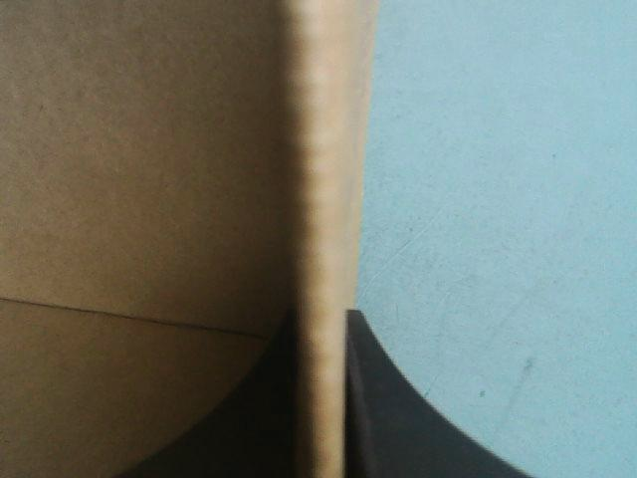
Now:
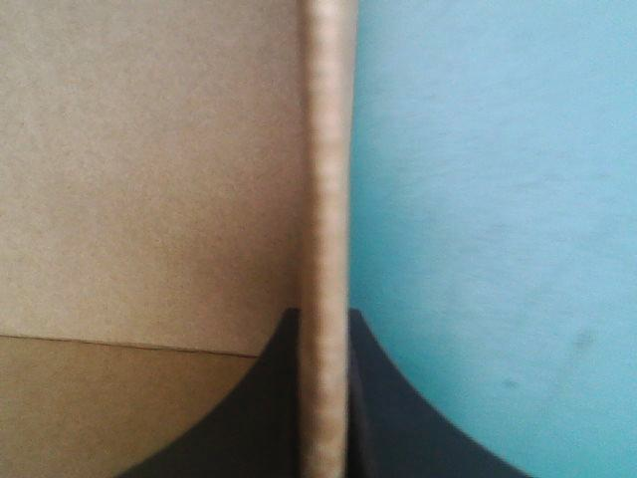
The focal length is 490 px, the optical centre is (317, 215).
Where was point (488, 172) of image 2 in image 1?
[488, 240]
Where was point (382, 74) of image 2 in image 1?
[427, 163]
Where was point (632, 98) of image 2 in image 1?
[578, 206]
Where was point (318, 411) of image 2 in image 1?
moved
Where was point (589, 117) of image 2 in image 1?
[552, 214]
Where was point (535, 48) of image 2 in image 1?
[523, 165]
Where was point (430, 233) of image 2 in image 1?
[446, 277]
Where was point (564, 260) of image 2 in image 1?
[532, 308]
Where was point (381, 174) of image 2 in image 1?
[418, 230]
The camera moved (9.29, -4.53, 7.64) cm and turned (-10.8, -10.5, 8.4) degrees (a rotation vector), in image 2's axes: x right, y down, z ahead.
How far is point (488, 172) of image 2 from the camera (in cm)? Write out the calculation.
Same point in image 1: (488, 240)
Lens distortion: small
Without the rotation = (488, 240) rotated by (10.8, 10.5, -8.4) degrees = (595, 110)
Shift in x = 595 - 488 = 107 px
Pixels from centre = 595 - 317 = 278 px
Depth = (focal length · move right - pixels from centre · move ahead) / shift = (490 · 9.29 - 278 · 7.64) / 107 = (4552.1 - 2123.92) / 107 = 2428.18 / 107 = 22.7 cm
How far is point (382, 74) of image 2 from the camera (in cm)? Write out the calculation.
Same point in image 1: (427, 163)
Lens distortion: small
Without the rotation = (427, 163) rotated by (10.8, 10.5, -8.4) degrees = (517, 36)
Shift in x = 517 - 382 = 135 px
Pixels from centre = 517 - 317 = 200 px
Depth = (focal length · move right - pixels from centre · move ahead) / shift = (490 · 9.29 - 200 · 7.64) / 135 = (4552.1 - 1528) / 135 = 3024.1 / 135 = 22.4 cm
